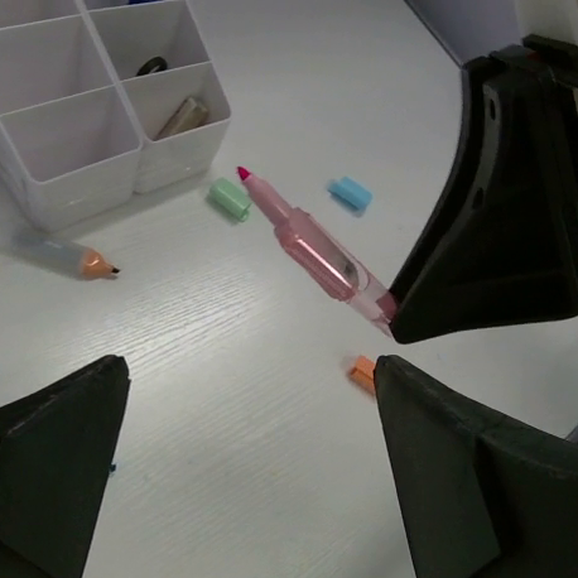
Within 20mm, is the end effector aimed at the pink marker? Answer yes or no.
no
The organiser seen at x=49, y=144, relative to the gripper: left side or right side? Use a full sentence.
In this image, the organiser sits on the gripper's left.
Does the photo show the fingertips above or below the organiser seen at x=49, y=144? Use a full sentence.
In the photo, the fingertips are below the organiser seen at x=49, y=144.
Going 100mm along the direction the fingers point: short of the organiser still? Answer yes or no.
yes
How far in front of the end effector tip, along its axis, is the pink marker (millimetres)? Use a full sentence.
The approach-axis offset between the TCP and the pink marker is 78mm.
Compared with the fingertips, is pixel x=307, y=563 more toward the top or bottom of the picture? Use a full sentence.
Pixel x=307, y=563 is nearer the bottom of the picture than the fingertips.
